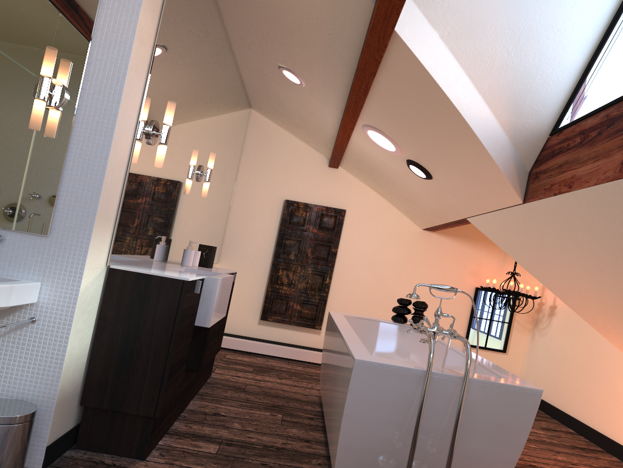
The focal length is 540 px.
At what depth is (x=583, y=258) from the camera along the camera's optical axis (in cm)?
277

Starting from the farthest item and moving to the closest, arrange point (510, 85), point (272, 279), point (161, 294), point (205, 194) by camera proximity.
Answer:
point (272, 279), point (205, 194), point (510, 85), point (161, 294)

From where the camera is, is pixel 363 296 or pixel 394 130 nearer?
pixel 394 130

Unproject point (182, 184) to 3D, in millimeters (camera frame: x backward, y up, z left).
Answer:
(-3449, 455, 827)

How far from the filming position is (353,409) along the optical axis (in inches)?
90.1

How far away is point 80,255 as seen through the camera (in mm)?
2199

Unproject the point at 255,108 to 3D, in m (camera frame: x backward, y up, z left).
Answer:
(-5.61, 1.53, 0.59)

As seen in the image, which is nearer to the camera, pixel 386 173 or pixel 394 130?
pixel 394 130

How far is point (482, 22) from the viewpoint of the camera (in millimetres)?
2520

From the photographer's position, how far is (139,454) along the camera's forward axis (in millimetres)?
2482

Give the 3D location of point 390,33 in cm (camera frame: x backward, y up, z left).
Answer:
(-234, 96, -34)

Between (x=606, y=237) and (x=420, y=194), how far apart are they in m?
2.16

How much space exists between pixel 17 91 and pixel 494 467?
8.41 ft

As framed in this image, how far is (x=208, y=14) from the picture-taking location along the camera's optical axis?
329 cm

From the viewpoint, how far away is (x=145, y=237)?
9.48 feet

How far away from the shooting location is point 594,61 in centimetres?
265

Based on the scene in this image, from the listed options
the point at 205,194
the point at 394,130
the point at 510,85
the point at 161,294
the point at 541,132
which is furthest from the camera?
the point at 205,194

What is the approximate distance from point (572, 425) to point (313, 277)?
8.89 ft

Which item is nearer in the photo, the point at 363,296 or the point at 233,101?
the point at 233,101

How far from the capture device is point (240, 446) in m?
2.86

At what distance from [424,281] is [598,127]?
11.1ft

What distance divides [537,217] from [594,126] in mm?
665

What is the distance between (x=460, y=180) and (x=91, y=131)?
91.1 inches
